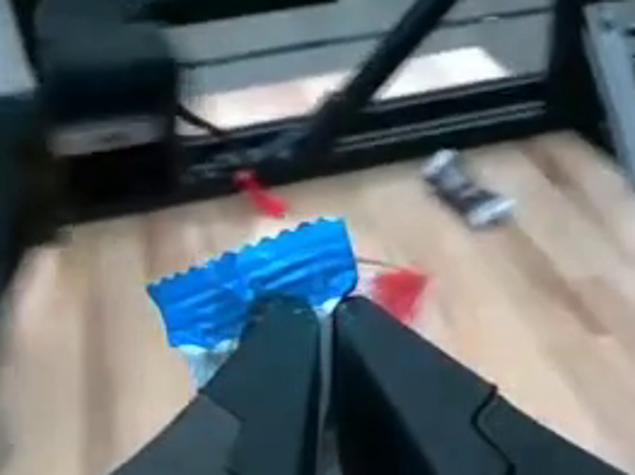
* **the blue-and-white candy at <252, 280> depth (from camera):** 4.5 inches
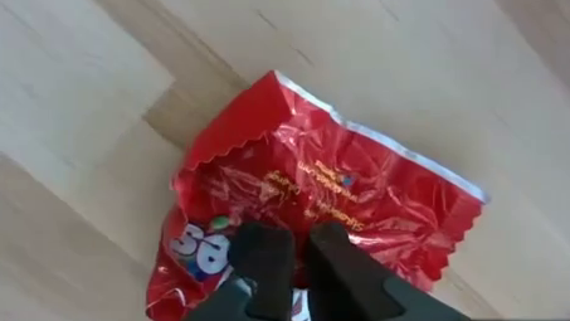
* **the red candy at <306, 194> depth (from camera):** 3.8 inches
